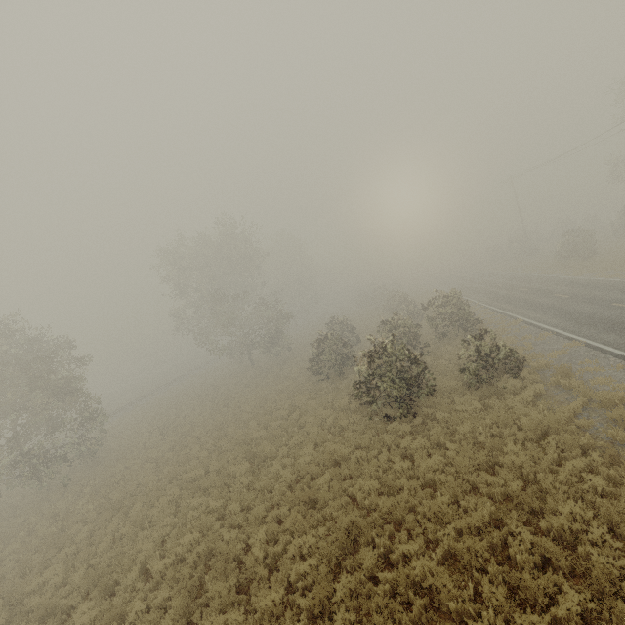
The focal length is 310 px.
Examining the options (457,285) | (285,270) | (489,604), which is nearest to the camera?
(489,604)

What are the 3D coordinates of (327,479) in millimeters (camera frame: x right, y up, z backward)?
(551, -6057, -11367)

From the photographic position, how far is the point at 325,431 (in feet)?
49.5

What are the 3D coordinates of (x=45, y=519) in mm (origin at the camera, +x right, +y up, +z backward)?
(-13996, -10823, -16375)

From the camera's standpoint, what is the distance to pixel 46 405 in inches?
798

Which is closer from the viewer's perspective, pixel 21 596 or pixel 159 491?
pixel 21 596

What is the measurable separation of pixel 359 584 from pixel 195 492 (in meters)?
9.32

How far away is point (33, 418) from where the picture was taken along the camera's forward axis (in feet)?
68.4

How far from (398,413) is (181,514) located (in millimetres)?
9745

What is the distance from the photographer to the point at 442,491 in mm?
8977

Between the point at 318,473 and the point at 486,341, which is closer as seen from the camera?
the point at 318,473

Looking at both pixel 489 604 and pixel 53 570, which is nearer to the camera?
pixel 489 604

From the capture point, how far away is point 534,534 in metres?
7.22

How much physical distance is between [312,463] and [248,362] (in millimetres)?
31211

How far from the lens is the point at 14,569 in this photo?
529 inches

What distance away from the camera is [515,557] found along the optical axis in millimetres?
6738

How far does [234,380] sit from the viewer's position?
34406 mm

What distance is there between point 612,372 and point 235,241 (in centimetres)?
3265

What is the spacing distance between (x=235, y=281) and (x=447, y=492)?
3458 centimetres

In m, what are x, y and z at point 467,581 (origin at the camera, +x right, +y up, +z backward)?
(3.30, -5.74, -6.67)

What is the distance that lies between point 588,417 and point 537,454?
2804mm

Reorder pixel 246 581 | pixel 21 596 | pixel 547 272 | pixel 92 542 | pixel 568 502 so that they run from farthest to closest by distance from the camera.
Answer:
pixel 547 272 > pixel 92 542 > pixel 21 596 > pixel 246 581 > pixel 568 502

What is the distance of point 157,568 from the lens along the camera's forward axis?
984cm
